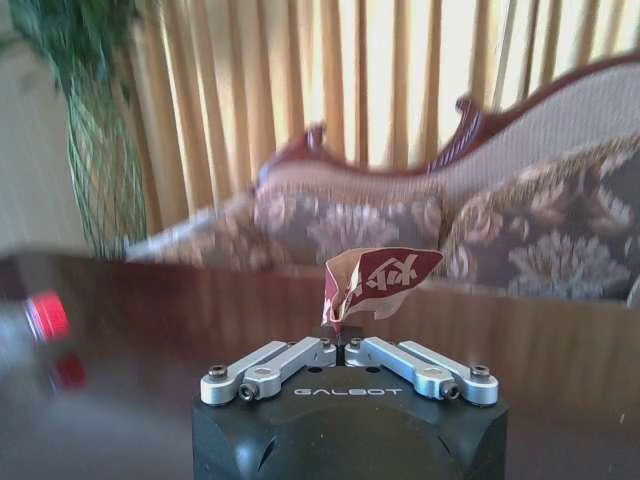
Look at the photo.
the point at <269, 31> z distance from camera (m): 2.03
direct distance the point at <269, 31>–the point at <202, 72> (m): 0.46
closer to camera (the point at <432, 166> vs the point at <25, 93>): point at <432, 166>
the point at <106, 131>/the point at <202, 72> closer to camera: point at <106, 131>
